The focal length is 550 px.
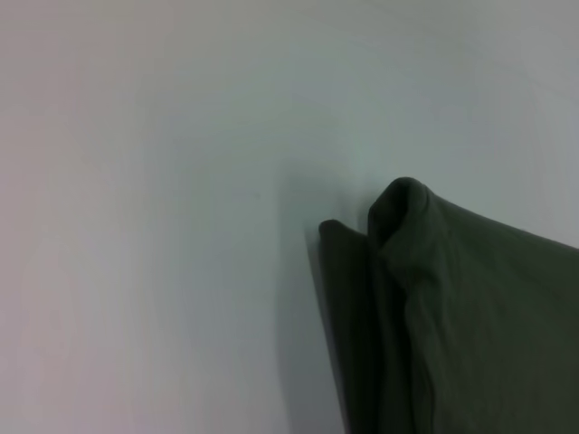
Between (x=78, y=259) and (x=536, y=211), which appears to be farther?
(x=536, y=211)

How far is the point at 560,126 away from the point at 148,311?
1.368ft

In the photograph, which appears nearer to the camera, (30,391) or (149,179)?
(30,391)

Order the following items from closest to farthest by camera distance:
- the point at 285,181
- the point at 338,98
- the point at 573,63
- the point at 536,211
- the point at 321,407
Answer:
the point at 321,407 → the point at 285,181 → the point at 338,98 → the point at 536,211 → the point at 573,63

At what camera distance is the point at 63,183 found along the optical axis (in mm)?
197

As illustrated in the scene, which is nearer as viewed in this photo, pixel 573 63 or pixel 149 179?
pixel 149 179

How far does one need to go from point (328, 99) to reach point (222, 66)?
2.63 inches

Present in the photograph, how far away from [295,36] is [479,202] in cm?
15.1

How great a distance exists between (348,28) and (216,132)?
0.156 m

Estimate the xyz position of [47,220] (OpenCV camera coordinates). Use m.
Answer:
(-0.080, 0.000, 0.188)

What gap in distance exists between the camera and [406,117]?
0.346 m

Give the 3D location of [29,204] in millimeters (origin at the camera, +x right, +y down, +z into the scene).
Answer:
(-85, -5, 187)

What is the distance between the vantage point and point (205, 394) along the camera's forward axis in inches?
7.40

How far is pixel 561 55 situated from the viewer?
56.9 centimetres

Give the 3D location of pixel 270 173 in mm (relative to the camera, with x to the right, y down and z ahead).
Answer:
(-6, -22, 256)

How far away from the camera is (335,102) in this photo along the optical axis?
31.1 cm

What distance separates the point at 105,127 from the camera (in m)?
0.219

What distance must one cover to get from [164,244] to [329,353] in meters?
0.080

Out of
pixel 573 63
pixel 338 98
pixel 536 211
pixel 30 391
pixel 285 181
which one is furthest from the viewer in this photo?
pixel 573 63

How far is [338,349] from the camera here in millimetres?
226

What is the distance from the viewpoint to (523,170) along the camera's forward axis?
0.397 m

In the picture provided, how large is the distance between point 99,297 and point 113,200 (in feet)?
0.129

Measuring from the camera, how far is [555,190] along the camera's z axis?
41.0cm
